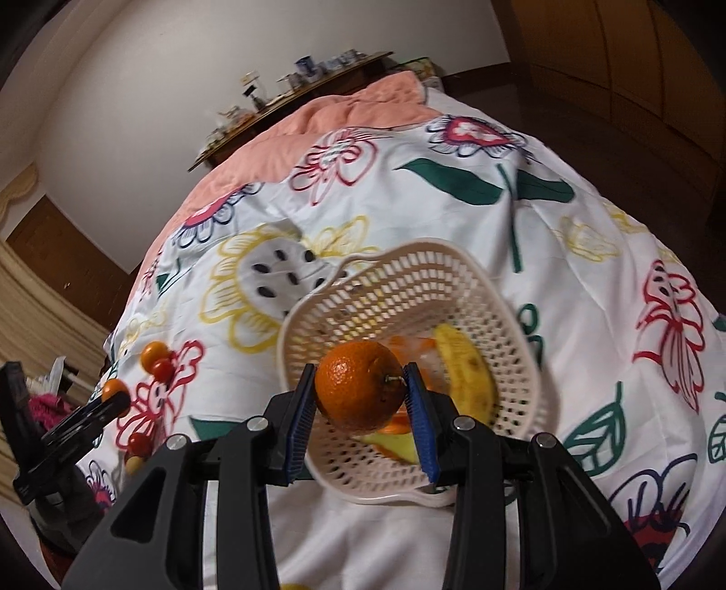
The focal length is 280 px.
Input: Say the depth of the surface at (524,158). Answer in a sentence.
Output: Its depth is about 0.33 m.
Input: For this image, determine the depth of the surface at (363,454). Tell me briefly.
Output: 0.20 m from the camera.
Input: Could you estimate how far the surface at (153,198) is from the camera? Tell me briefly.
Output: Close to 2.44 m.
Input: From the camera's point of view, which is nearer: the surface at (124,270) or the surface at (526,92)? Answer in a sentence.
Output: It looks like the surface at (526,92) is nearer.
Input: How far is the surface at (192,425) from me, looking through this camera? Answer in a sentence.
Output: It's 0.17 m away.
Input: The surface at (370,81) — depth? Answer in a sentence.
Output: Its depth is about 1.80 m.
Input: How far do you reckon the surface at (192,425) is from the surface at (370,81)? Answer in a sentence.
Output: My estimate is 2.51 m.
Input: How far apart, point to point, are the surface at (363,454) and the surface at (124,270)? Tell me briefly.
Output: Approximately 4.48 m.
